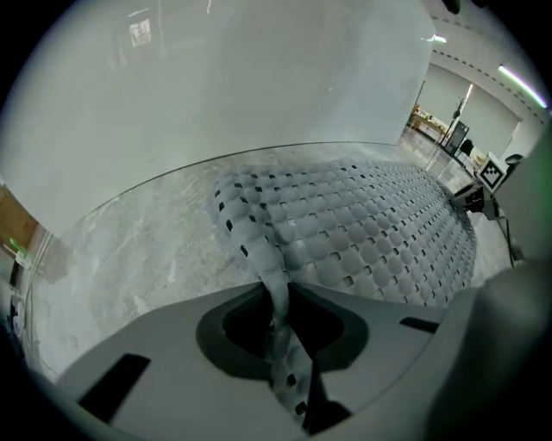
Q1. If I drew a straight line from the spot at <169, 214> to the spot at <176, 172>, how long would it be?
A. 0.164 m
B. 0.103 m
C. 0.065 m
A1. B

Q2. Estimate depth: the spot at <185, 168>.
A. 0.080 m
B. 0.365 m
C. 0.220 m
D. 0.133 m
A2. C

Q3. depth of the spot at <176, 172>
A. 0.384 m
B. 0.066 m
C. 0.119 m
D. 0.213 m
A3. D

